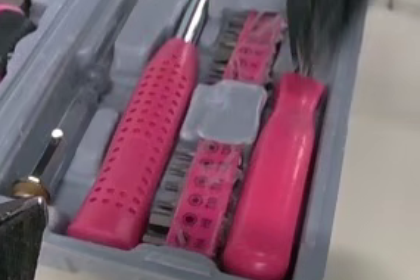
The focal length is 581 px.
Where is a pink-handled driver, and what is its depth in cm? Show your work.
Location: (282, 171)
Opposite edges: (248, 168), (309, 187)
Size in the image = √((309 - 248)² + (187 - 168)²) = 64 px
Real size ≈ 2.2 cm
Distance from the camera = focal length · real size / size in the image = 581 · 2.2 / 64 = 20.0 cm
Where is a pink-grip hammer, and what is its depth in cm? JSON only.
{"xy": [155, 114], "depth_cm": 21.7}
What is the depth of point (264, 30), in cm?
24.8
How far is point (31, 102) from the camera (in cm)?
21.5
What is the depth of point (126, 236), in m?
0.183
